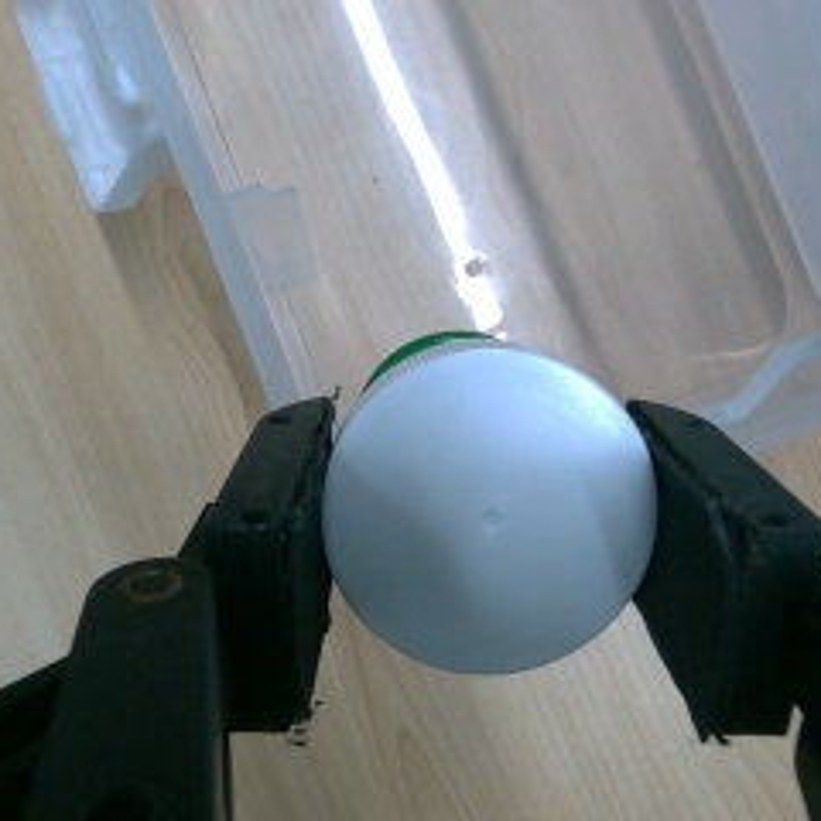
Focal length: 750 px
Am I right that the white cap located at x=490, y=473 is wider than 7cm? Nope
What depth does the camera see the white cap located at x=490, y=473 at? 8.2cm
